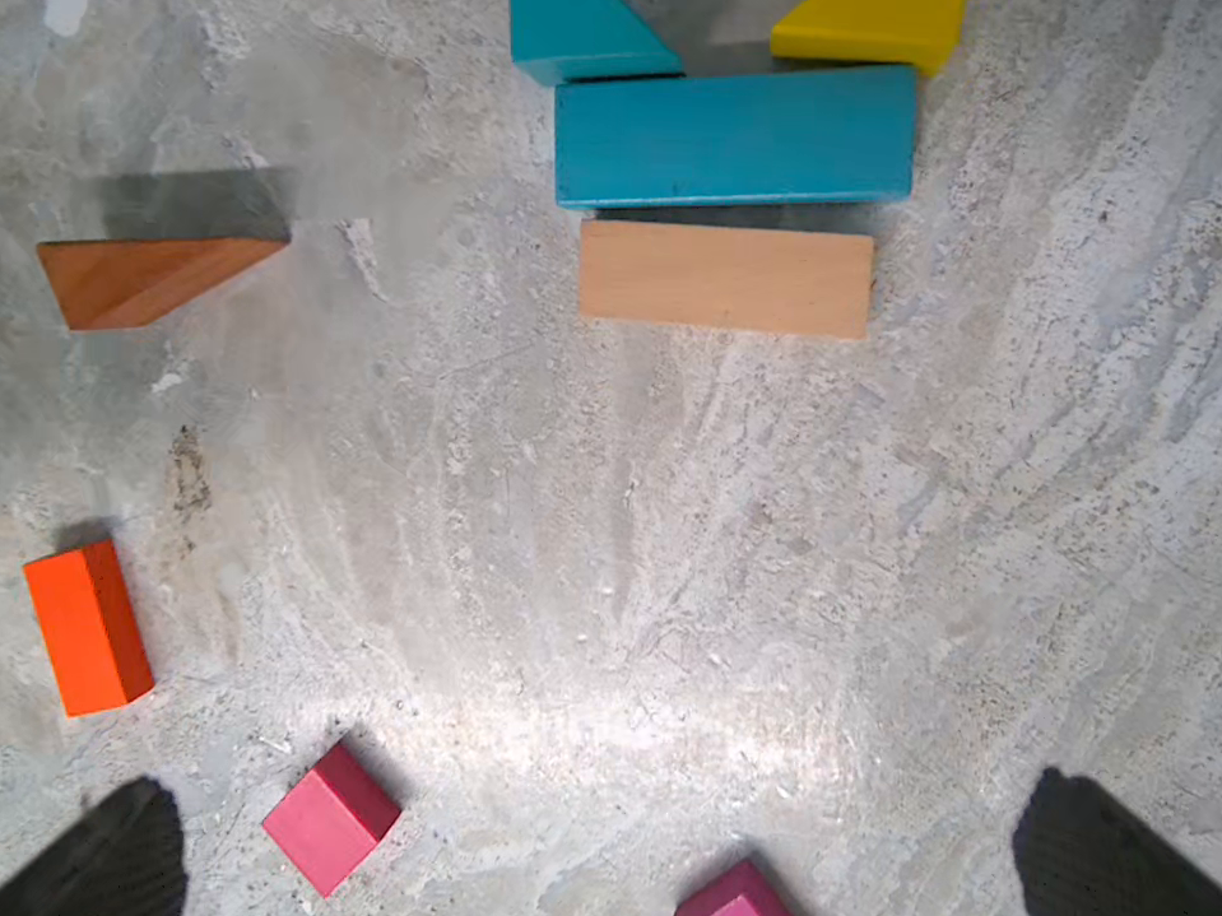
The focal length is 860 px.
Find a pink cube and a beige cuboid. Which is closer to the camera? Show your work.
Pink cube: pixel (331, 821), depth ≈ 26.1 cm
Beige cuboid: pixel (721, 279), depth ≈ 22.1 cm
Compare the depths: 22.1 < 26.1
Closer: beige cuboid
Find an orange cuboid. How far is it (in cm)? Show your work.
Position in the image: (86, 628)
Opposite edges: (66, 550), (113, 709)
Span in the image = sqrt((113 - 66)^2 + (709 - 550)^2) = 166 px
Real span ≈ 5.0 cm
Distance = focal length * real span / span in the image = 860 * 5.0 / 166 = 25.9 cm
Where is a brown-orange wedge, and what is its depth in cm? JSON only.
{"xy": [149, 279], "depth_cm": 24.0}
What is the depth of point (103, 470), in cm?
27.7
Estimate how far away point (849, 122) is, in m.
0.212
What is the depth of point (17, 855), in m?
0.296
